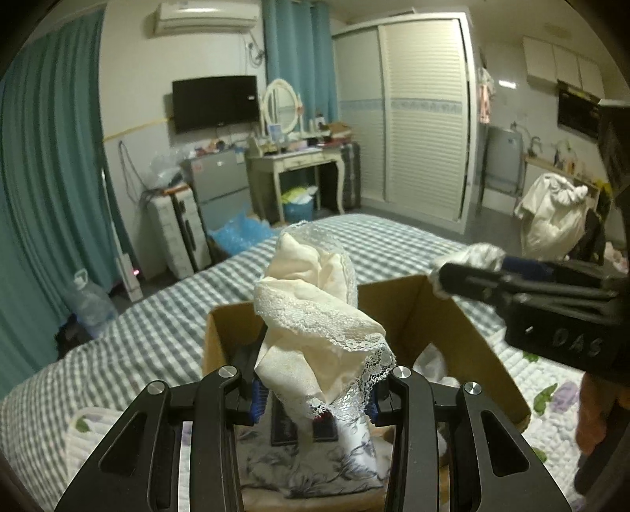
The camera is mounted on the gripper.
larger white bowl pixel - larger white bowl not found
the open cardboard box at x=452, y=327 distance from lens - 0.20 m
